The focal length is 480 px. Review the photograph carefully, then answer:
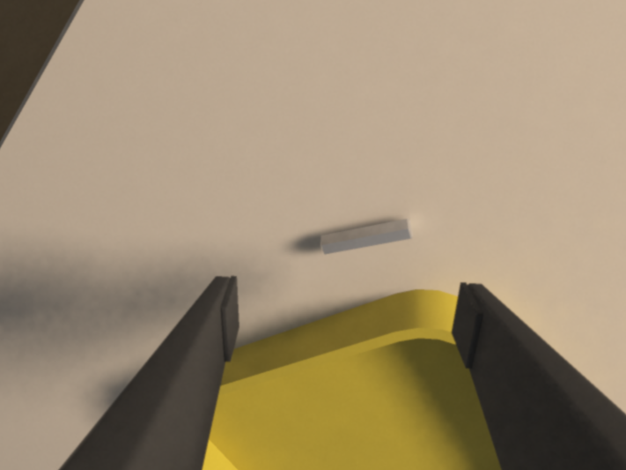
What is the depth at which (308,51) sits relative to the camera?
0.476ft

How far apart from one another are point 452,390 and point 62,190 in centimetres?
18.1

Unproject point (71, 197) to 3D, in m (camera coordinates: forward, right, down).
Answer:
(0.188, -0.095, -0.015)

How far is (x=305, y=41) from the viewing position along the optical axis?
14.4cm

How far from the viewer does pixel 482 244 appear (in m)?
0.17

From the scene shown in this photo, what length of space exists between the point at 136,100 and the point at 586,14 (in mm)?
139

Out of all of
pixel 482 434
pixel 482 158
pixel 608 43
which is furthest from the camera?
pixel 482 434

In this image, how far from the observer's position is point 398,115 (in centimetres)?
15.1

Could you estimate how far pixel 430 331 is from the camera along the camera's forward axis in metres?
0.17

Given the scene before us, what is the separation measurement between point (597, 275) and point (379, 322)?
0.08 m

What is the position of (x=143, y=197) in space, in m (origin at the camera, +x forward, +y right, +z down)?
(0.183, -0.065, -0.015)

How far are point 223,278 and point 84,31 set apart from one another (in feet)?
0.31

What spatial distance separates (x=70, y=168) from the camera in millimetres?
182

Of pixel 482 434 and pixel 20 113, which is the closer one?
pixel 20 113

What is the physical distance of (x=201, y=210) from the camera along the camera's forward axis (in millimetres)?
181

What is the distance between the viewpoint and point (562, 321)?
18.0 centimetres

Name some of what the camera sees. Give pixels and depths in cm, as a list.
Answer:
- tray (354,397): 21.6 cm

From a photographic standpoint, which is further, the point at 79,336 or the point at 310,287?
the point at 79,336
